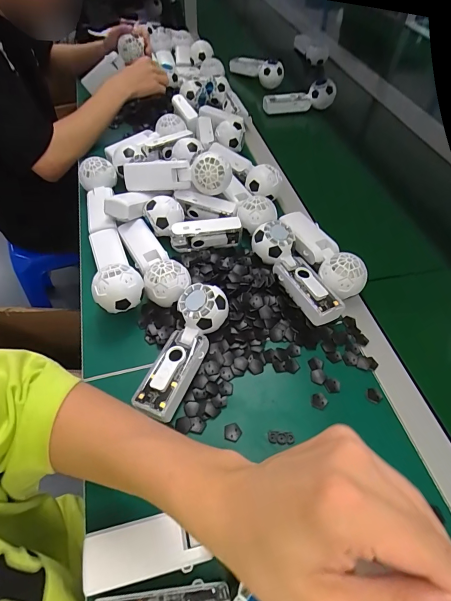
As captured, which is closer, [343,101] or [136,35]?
[136,35]

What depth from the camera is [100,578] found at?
0.288 metres

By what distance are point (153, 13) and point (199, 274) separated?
1164 mm

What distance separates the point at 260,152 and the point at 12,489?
851 mm

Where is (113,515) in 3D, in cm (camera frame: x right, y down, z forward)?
(-10.8, 20.8, 33.4)

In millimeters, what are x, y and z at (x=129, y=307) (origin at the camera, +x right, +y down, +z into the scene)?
(-122, 9, 439)

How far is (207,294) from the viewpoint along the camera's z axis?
426 millimetres

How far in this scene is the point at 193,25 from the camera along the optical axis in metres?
1.147

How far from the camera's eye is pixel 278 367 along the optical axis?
0.434 metres

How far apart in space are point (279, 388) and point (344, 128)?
4.488 ft

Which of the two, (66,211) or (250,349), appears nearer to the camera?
(250,349)

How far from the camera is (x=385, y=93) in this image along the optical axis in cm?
150.9

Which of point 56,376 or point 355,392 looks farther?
point 355,392

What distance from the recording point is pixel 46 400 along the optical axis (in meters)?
0.284

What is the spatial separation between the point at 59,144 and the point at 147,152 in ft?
0.540

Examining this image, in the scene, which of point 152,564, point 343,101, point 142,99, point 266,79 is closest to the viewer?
point 152,564

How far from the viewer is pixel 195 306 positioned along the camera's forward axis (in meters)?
0.422

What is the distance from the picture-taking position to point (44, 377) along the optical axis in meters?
0.303

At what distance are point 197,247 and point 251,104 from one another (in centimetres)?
64.0

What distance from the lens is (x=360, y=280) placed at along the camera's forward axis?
1.518 feet

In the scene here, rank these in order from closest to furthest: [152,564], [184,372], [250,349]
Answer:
[152,564] < [184,372] < [250,349]

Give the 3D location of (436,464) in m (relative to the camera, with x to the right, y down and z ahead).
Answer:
(0.228, 0.177, 0.374)

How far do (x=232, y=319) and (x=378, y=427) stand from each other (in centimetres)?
21.3
